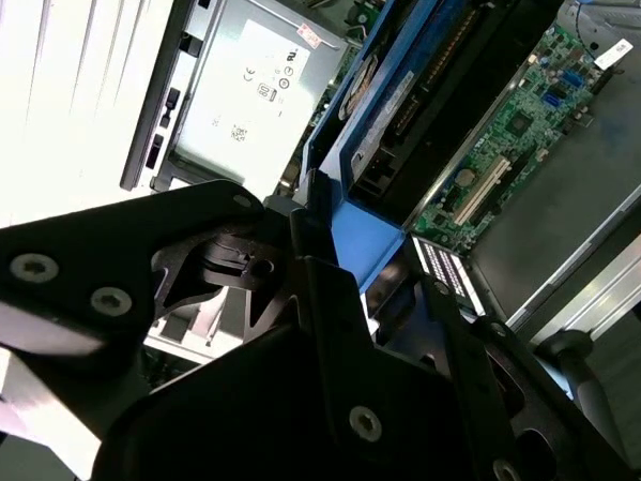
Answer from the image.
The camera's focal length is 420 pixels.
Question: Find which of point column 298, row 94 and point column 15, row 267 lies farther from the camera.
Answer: Point column 298, row 94.

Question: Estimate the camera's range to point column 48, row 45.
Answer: 0.408 m.

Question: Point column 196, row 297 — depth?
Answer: 0.104 m.

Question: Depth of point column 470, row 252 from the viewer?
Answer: 0.502 m.

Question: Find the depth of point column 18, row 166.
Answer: 0.474 m.

